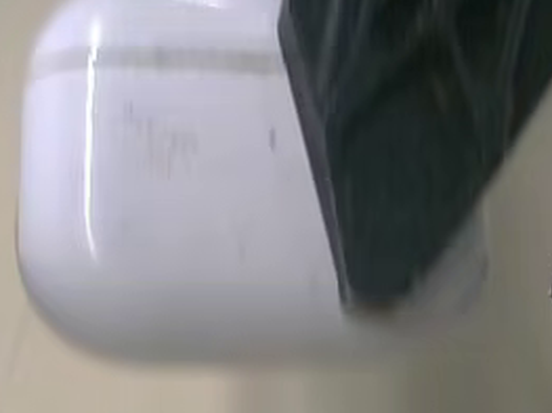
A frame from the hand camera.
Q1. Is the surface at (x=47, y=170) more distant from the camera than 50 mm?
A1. yes

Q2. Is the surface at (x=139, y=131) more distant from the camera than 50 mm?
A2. yes

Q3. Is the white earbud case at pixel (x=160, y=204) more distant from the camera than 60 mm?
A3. yes

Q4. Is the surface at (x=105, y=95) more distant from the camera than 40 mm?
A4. yes

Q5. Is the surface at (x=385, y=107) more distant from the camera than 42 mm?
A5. yes

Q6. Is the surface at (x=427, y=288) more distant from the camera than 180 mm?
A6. no

